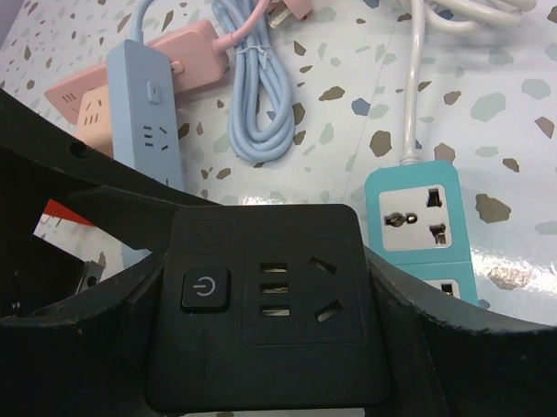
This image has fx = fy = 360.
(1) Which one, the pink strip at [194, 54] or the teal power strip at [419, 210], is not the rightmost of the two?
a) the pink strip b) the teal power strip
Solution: a)
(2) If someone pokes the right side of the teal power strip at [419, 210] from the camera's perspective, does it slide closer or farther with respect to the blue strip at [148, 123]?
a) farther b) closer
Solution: b)
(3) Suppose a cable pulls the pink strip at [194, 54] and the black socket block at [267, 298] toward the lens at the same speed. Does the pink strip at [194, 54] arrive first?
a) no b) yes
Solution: a)
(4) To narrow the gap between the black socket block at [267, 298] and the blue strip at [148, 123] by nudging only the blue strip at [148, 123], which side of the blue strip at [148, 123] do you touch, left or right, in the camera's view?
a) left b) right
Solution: a)
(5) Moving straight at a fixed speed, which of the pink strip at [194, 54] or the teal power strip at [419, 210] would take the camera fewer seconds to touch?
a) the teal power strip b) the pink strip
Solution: a)
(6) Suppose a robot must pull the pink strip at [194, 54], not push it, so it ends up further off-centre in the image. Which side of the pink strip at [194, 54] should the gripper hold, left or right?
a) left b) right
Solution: a)
